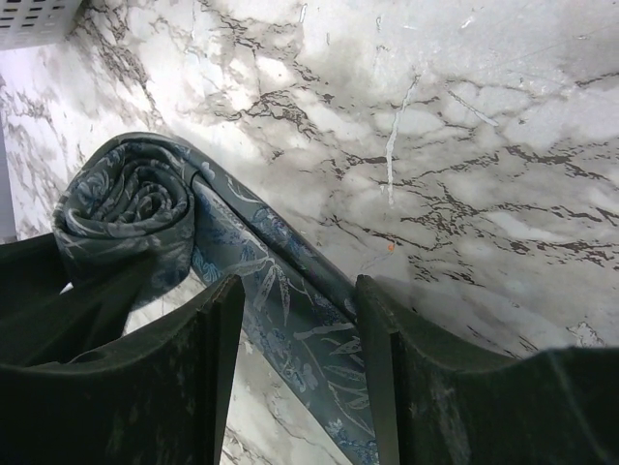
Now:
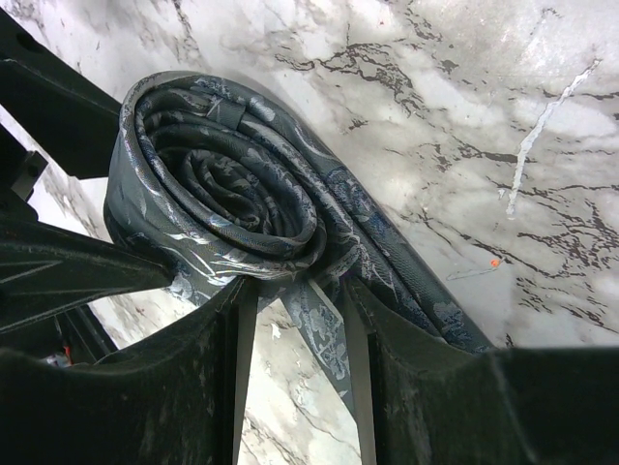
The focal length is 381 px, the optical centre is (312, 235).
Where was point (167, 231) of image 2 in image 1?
moved
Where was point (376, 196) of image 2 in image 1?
[299, 210]
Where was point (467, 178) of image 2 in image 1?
[357, 182]
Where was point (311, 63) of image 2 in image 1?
[239, 113]
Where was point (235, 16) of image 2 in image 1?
[184, 88]
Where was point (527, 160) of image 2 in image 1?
[393, 158]
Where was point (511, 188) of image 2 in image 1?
[387, 183]
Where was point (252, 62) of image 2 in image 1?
[200, 120]
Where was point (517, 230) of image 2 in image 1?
[399, 216]
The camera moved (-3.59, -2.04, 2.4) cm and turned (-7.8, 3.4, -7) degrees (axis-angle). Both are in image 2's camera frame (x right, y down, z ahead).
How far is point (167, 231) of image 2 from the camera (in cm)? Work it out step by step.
Match in image 1: it moved, so can't triangulate
Depth ≈ 13.1 cm
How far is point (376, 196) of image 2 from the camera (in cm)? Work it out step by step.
Match in image 1: (299, 210)
Lens distortion: small
Without the rotation = (299, 210) rotated by (7.8, -3.4, 7) degrees = (282, 154)
Shift in x = 282 - 376 = -94 px
Pixels from centre = 282 - 312 = -30 px
Depth = (focal length * move right - pixels from centre * move ahead) / shift = (381 * (-3.59) - (-30) * 2.4) / (-94) = (-1367.79 - (-72)) / (-94) = -1295.79 / (-94) = 13.8 cm
